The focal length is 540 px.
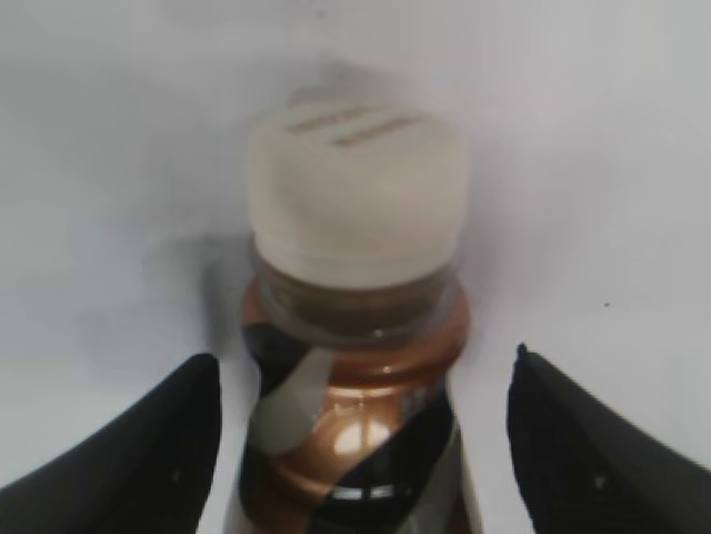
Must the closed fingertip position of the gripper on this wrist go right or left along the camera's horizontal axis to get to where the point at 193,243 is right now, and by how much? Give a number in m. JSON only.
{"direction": "left", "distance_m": 0.034}

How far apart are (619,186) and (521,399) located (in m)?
0.048

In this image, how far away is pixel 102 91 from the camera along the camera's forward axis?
91 millimetres

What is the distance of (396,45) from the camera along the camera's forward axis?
0.092m

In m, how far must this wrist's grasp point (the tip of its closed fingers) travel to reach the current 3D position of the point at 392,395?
0.043

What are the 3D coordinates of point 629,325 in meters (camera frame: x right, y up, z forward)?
(0.067, -0.019, 0.135)

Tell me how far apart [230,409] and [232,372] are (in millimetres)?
13

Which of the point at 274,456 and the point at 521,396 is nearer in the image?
the point at 274,456

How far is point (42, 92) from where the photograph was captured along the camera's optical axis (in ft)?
0.294

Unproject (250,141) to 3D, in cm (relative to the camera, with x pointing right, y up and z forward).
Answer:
(-1.9, 1.9, 9.8)

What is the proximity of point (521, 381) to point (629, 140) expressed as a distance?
5.2 centimetres

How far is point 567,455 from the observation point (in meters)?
0.092

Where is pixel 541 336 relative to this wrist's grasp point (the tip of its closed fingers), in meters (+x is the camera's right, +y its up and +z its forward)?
(0.043, 0.011, 0.013)

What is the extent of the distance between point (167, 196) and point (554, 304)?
0.089m

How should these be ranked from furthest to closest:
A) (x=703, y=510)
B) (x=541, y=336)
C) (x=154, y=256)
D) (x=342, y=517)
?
(x=541, y=336) > (x=154, y=256) > (x=342, y=517) > (x=703, y=510)

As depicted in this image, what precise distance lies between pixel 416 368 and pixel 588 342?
7.7 cm

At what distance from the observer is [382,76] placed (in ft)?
0.311

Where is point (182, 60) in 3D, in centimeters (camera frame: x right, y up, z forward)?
(-2.8, 3.1, 9.0)

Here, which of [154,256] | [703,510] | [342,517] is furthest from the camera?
[154,256]

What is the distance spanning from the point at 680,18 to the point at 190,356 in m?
0.117

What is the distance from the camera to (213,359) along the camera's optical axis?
115mm

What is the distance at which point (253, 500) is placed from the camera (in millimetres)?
93

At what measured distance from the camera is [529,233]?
0.116 metres

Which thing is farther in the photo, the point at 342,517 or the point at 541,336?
the point at 541,336

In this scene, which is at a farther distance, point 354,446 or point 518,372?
point 518,372

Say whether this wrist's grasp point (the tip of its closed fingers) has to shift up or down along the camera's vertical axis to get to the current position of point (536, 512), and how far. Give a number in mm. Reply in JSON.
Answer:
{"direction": "down", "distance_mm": 19}

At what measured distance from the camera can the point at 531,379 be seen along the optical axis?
0.347 feet
